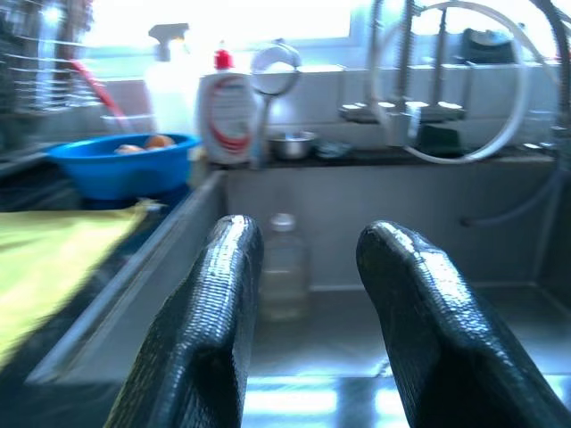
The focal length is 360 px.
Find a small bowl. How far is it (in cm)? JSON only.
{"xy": [290, 146], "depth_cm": 54.3}
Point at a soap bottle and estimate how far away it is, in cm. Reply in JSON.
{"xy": [171, 79], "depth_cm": 53.2}
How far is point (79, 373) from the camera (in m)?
0.176
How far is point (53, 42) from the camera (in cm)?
45.0
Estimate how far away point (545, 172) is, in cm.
54.7
